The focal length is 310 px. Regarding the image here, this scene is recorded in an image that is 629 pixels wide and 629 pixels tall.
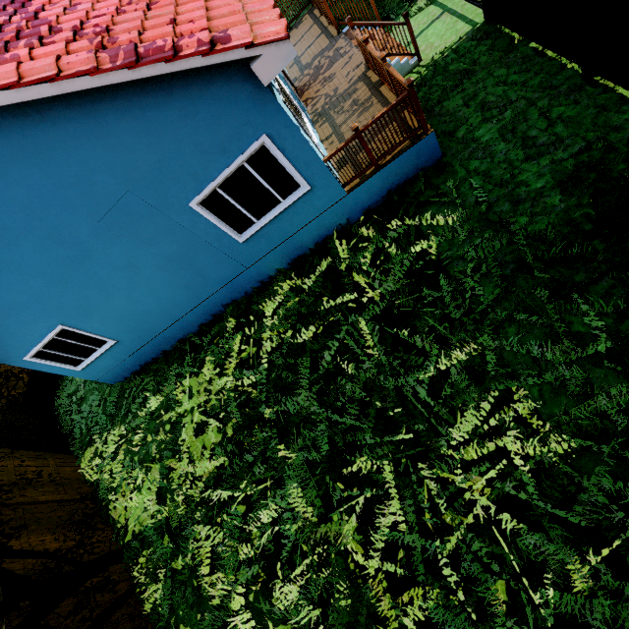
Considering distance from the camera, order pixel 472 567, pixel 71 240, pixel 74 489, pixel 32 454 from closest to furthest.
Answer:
pixel 472 567 < pixel 71 240 < pixel 74 489 < pixel 32 454

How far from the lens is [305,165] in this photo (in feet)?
19.9

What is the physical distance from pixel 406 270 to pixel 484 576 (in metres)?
4.91

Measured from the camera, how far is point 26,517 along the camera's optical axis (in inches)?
299

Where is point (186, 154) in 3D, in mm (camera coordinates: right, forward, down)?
(-2208, 5414, -2749)

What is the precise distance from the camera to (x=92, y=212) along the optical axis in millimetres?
5855

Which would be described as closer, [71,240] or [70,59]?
[70,59]

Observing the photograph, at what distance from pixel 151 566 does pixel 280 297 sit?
6606 millimetres

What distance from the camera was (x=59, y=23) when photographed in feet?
17.2

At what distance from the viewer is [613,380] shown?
3926mm

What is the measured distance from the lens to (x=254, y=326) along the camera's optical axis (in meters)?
8.38

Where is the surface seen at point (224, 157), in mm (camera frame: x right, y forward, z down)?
(-1602, 5602, -2792)

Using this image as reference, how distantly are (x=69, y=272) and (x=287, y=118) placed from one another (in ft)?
18.4

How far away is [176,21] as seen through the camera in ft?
15.6

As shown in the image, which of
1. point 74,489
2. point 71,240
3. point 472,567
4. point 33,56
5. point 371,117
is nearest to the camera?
point 472,567

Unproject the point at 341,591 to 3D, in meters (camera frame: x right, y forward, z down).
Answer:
(0.40, 4.60, 4.05)

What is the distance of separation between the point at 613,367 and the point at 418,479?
307cm

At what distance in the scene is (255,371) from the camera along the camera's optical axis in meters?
7.39

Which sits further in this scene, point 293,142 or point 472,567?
point 293,142

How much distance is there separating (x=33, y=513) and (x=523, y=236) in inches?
488

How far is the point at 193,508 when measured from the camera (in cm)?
678

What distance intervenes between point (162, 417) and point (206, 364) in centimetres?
224

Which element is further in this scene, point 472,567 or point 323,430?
point 323,430
